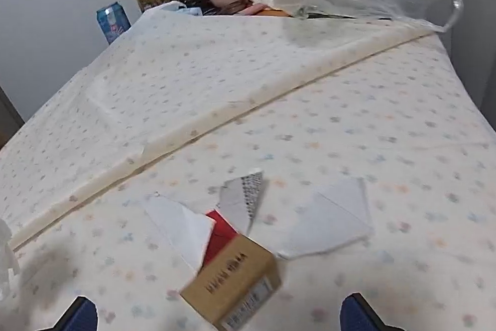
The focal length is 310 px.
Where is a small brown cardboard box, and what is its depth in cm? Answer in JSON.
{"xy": [241, 278], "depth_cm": 14.7}
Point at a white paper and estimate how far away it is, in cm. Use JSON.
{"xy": [336, 219], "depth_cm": 18.5}
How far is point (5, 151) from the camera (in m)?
0.442
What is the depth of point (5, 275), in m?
0.163
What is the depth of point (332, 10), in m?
0.282
